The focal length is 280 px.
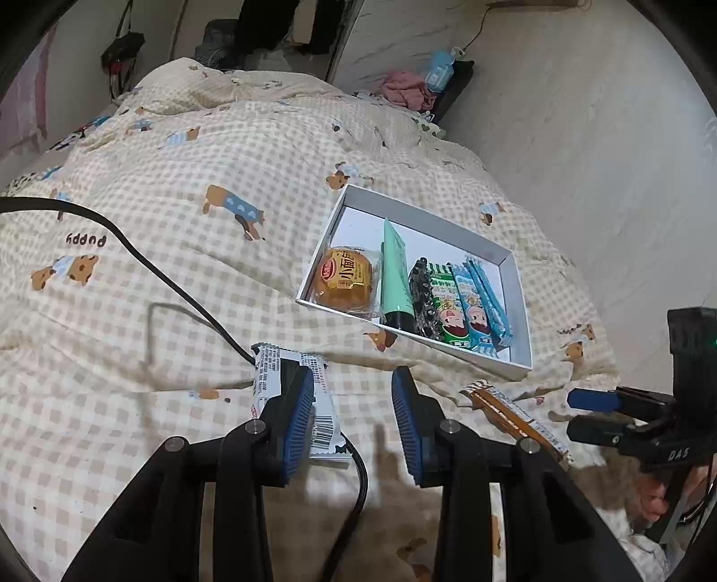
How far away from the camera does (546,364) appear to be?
0.841ft

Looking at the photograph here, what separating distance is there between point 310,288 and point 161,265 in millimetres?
140

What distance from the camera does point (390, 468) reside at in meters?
0.15

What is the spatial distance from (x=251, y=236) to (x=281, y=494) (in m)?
0.23

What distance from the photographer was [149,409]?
11.2 centimetres

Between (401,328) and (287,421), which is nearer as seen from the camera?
(287,421)

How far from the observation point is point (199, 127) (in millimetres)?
294

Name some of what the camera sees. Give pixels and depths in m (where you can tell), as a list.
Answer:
- orange bar (515,416): 0.195 m
- white box (429,223): 0.356 m
- black cable (184,295)
- white snack packet (323,402): 0.159 m

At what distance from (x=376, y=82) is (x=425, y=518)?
2146 millimetres

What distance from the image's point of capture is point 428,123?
0.95m

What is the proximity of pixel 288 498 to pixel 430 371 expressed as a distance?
0.535ft

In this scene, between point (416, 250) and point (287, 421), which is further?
point (416, 250)

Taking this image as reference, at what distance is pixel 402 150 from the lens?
0.64 metres

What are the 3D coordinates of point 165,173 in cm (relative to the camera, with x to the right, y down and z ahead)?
(-20.6, -14.7, 22.6)

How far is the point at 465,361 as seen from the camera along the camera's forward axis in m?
0.26

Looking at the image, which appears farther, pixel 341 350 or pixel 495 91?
pixel 495 91

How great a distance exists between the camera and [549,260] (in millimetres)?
407

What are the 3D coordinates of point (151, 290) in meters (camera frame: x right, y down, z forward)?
(-0.155, -0.012, 0.172)
